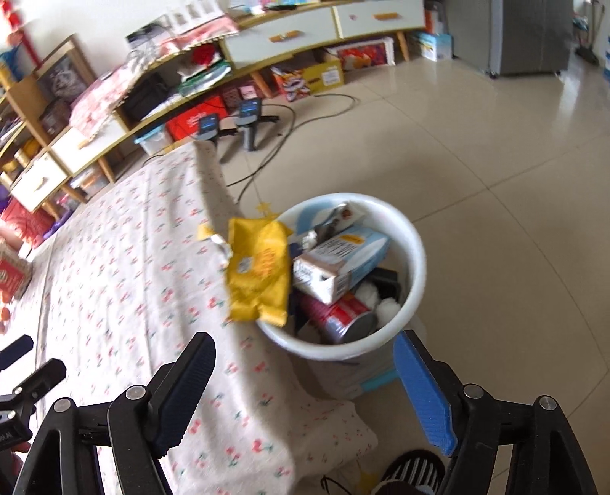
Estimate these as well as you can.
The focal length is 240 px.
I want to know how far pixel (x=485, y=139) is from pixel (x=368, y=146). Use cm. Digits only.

49.3

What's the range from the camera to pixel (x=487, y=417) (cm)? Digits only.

4.9

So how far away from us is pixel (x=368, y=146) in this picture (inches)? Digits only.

33.2

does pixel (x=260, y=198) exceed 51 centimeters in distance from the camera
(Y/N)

Y

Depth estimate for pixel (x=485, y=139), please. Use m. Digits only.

0.761

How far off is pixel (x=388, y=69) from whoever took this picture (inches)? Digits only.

45.3

